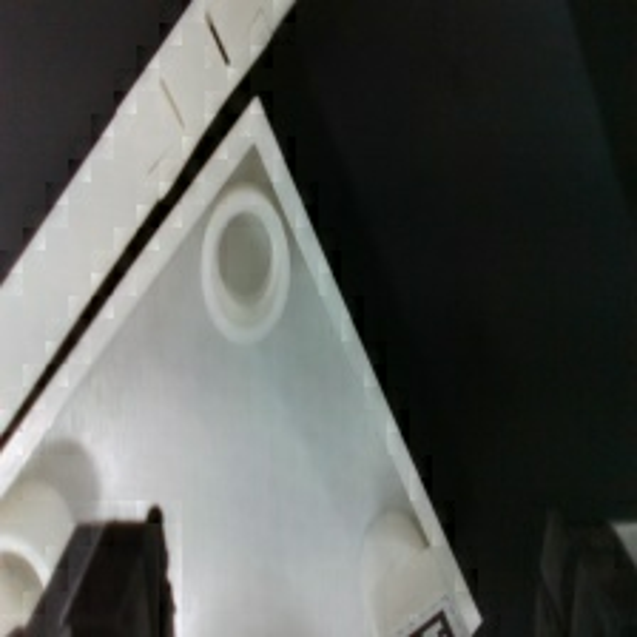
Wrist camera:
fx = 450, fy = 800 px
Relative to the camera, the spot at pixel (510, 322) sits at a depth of 22 cm.
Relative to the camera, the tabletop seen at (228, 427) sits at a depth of 20 cm.
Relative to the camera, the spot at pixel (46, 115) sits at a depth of 17 cm.
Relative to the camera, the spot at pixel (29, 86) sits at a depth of 17 cm.
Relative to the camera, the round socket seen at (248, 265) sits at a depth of 19 cm.
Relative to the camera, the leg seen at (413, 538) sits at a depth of 20 cm.
